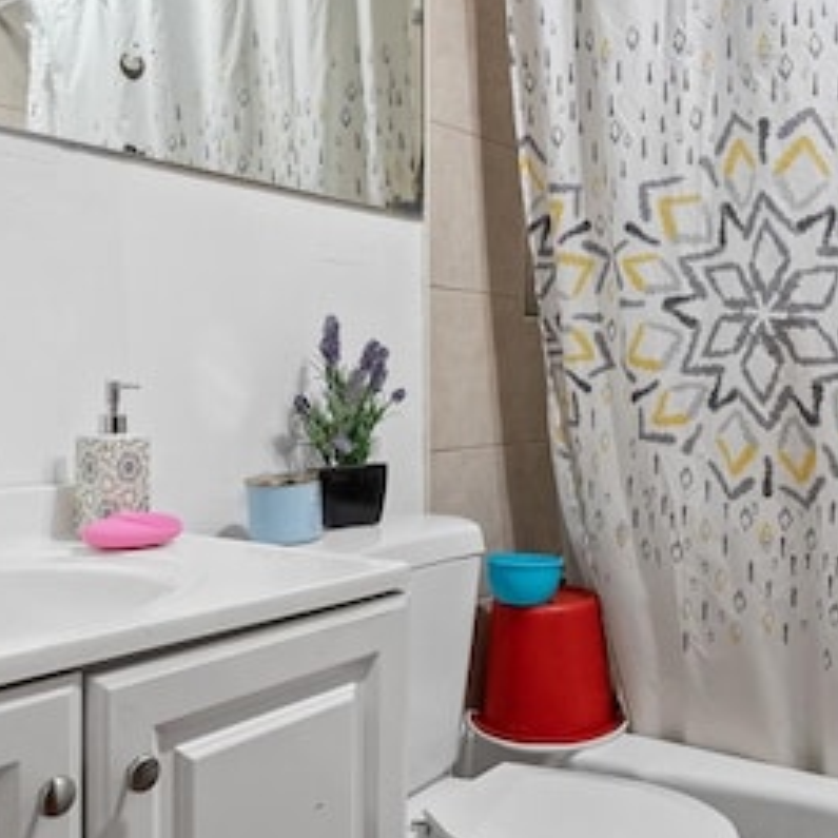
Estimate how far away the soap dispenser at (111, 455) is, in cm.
118.4
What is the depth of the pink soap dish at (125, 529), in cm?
112.4
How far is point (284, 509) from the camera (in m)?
1.378
